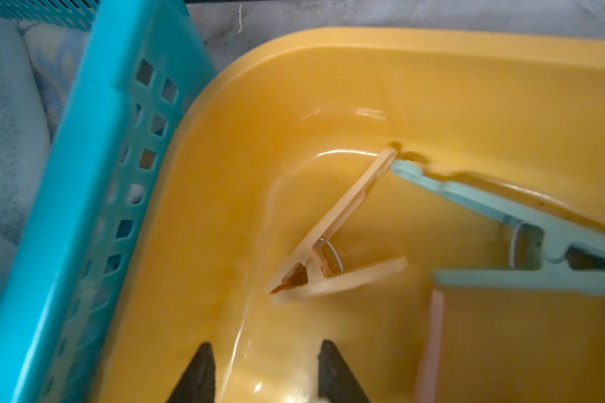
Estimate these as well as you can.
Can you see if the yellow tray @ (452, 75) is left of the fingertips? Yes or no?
No.

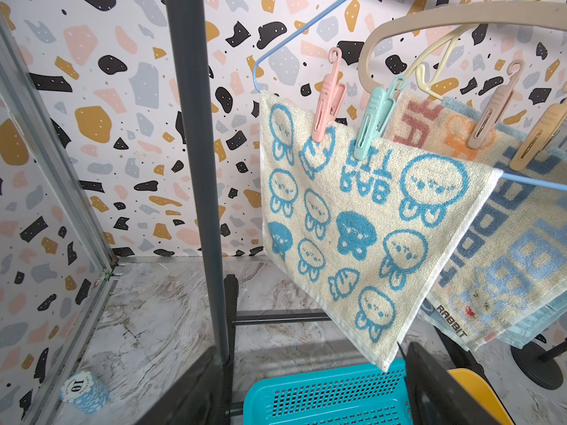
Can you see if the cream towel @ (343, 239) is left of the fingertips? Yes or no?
No.

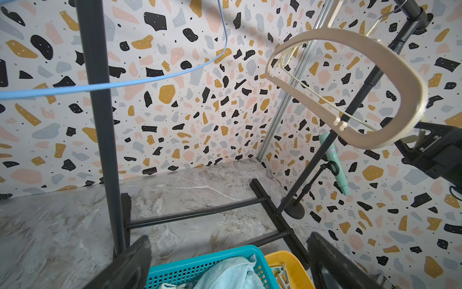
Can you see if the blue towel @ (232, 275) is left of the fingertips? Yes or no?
No.

